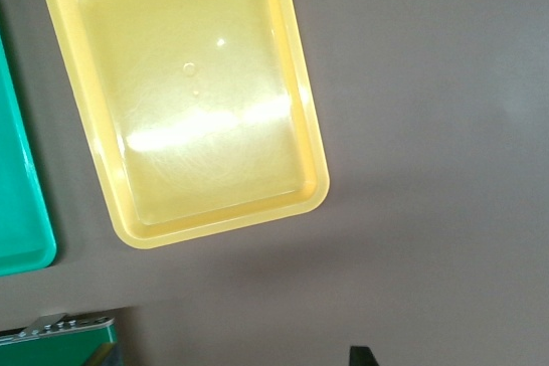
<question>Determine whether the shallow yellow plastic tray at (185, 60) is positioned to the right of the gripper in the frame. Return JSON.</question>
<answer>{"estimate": false}</answer>
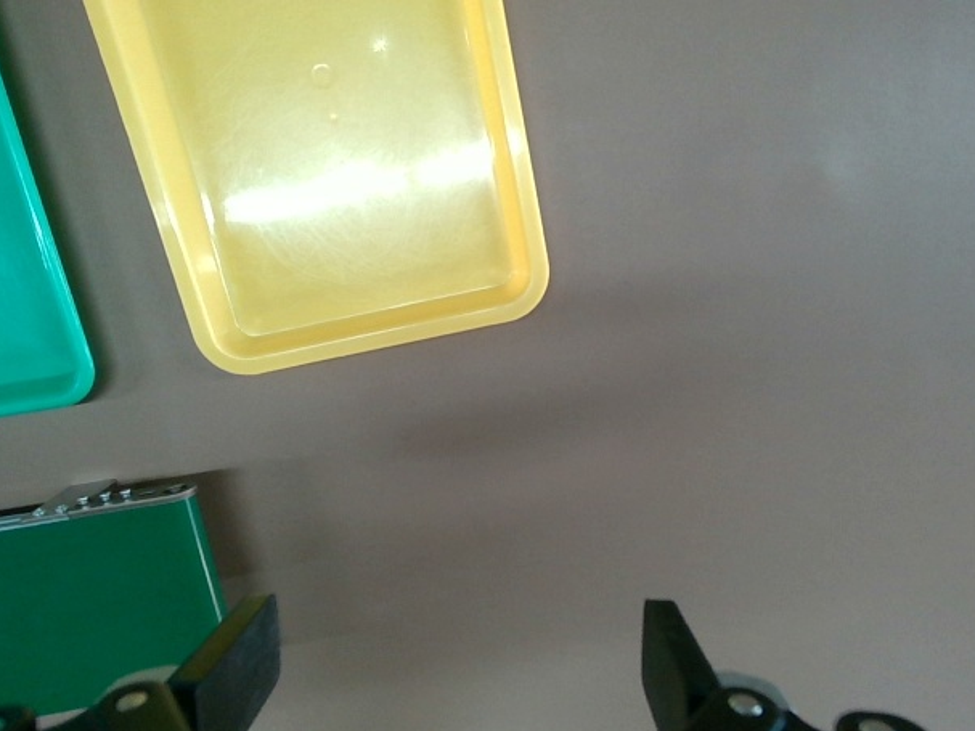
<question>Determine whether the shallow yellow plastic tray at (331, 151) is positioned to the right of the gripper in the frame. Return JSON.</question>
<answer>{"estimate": false}</answer>
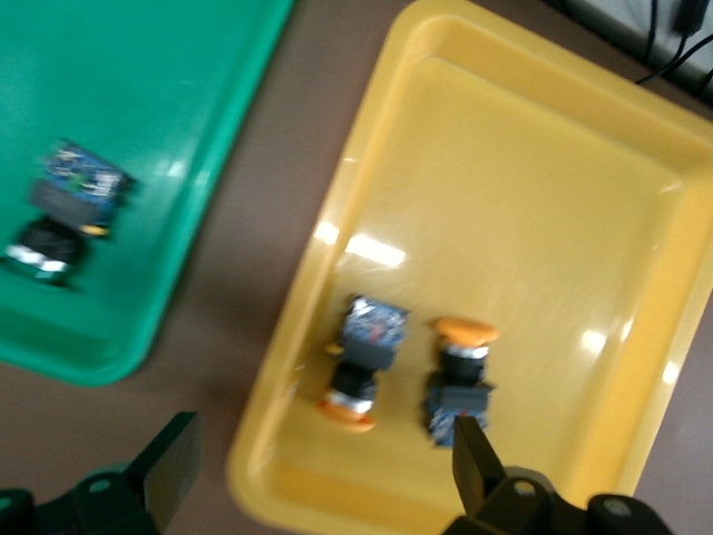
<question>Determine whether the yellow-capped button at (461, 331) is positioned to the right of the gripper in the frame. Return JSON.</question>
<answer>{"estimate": true}</answer>
